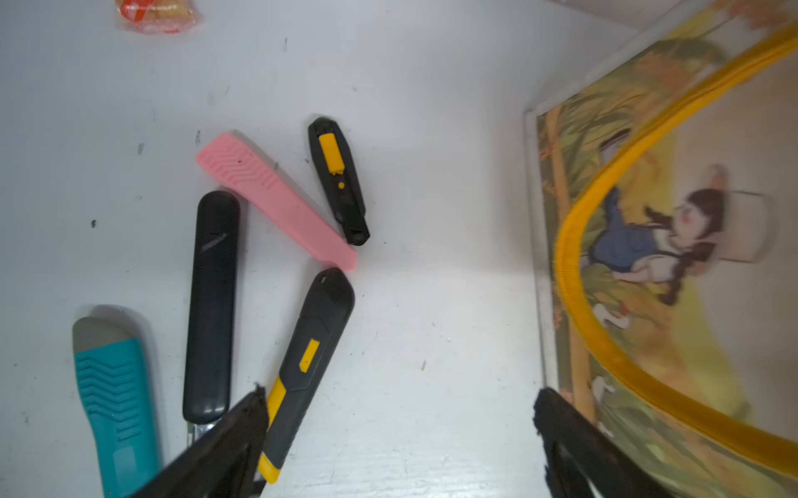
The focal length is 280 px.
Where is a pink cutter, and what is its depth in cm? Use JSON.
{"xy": [231, 163], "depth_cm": 21.6}
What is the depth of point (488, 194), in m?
0.28
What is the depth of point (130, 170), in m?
0.21
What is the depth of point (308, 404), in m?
0.19
